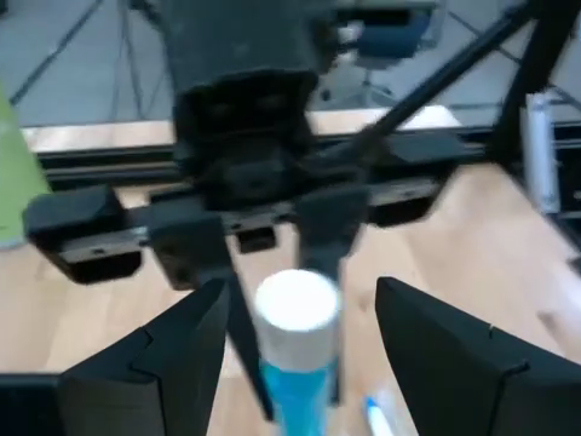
Does the bottle at x=298, y=333 lie closer than 4 centimeters to the tips of the claw? Write 1 for yes and 0 for no.

1

